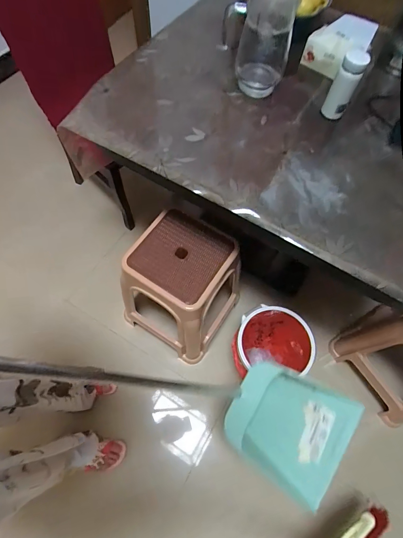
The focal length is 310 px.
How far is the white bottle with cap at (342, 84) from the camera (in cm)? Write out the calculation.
Opposite edges: (362, 49), (326, 118)
True size ≈ 18.1 cm
Size in the image = √((362 - 326)² + (118 - 49)²) = 78 px
Distance from the camera = focal length × true size / size in the image = 310 × 18.1 / 78 = 71.9 cm
